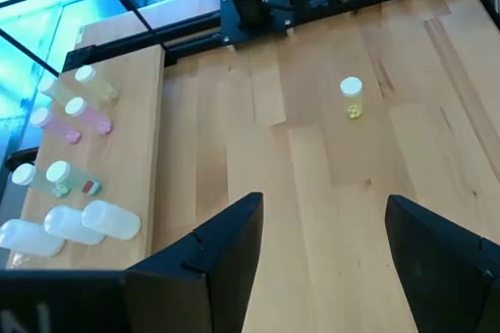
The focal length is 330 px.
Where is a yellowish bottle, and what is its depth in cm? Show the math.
Location: (350, 84)
Opposite edges: (351, 76), (351, 118)
Apparent span = 118 − 76 = 42 px
True span ≈ 5.8 cm
Distance = focal length × true span / apparent span = 330 × 5.8 / 42 = 45.6 cm
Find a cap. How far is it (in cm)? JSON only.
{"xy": [24, 171], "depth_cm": 40.0}
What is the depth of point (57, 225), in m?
0.36
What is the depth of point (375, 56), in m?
0.50
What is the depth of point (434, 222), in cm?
8.1
